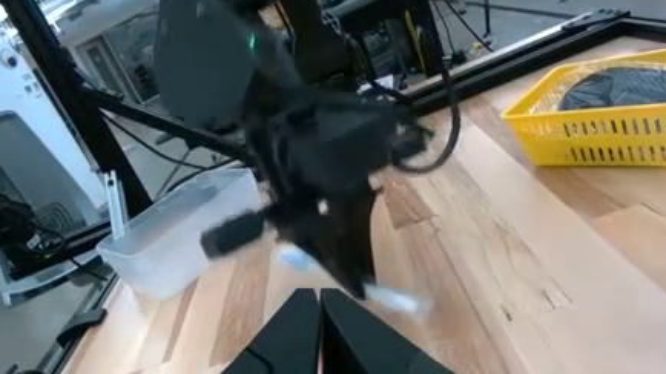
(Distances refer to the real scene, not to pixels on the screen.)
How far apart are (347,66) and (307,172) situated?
1.844 ft

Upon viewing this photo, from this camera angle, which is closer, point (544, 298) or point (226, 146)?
point (544, 298)

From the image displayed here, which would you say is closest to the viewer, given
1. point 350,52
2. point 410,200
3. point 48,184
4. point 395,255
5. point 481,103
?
point 395,255

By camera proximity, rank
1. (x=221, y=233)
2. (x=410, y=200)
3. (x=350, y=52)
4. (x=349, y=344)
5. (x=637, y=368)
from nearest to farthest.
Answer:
(x=349, y=344), (x=637, y=368), (x=221, y=233), (x=410, y=200), (x=350, y=52)

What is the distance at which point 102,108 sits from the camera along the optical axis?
709 millimetres

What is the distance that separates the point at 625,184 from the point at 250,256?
1.141 ft

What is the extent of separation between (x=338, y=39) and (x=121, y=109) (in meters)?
0.363

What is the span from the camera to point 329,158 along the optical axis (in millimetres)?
304

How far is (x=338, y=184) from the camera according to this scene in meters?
0.311

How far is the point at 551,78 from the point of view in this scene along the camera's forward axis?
0.511 m

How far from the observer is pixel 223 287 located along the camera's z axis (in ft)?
1.630

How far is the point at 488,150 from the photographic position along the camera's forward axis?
1.818 ft

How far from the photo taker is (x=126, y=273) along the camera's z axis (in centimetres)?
52.7

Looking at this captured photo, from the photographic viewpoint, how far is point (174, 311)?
1.611 ft

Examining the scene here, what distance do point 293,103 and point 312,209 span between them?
72 mm

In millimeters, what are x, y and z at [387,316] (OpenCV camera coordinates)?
(39, 96, 369)

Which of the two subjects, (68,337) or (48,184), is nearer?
(68,337)

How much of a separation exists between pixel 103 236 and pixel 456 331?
2.148 ft

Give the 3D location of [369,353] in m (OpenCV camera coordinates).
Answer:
(0.005, 0.024, 0.072)

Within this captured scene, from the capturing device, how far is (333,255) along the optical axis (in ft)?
1.162

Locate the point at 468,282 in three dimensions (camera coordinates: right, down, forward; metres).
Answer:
(0.097, 0.070, 0.370)

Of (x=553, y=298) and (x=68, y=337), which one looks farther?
(x=68, y=337)

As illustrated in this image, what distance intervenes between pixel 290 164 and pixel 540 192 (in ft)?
0.761
